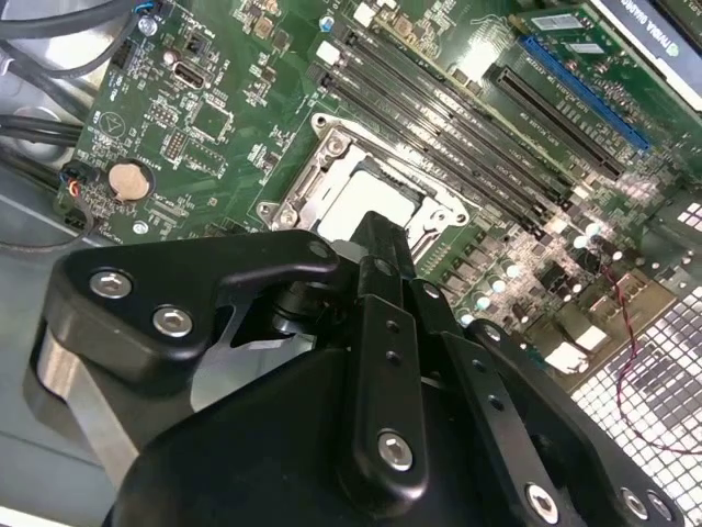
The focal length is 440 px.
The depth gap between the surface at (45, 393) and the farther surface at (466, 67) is 13.6 centimeters.
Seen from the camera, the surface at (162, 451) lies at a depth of 5.6 centimeters.
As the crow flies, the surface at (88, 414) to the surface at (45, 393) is 1.4 centimeters.
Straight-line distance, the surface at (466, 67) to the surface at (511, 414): 18.1 centimeters.
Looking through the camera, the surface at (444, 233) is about 25.3 centimeters away.
